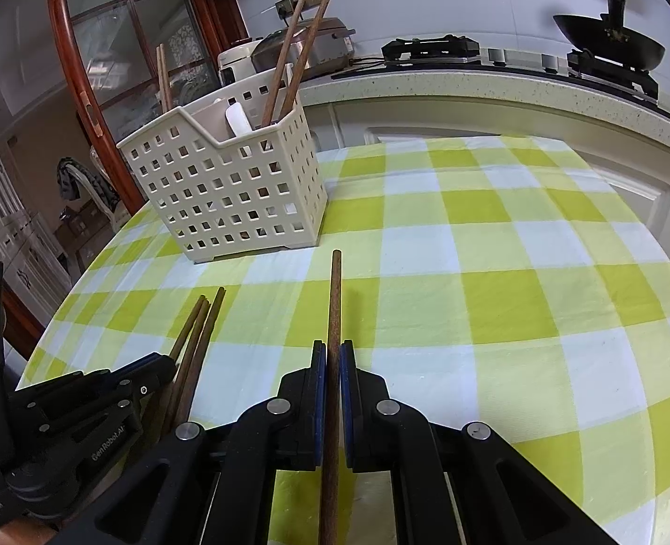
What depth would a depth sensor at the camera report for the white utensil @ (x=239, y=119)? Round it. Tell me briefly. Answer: Roughly 0.22 meters from the viewpoint.
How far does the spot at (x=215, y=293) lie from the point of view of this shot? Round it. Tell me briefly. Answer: The spot at (x=215, y=293) sits about 0.23 meters away.
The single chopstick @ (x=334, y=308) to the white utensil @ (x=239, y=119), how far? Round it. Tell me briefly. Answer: Approximately 0.18 meters.
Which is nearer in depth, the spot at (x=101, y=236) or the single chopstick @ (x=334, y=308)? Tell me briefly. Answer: Looks like the single chopstick @ (x=334, y=308).
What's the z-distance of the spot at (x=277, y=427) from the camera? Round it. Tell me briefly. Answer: The spot at (x=277, y=427) sits about 0.07 meters away.
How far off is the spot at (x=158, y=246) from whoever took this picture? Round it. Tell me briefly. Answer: Looks like 0.34 meters.
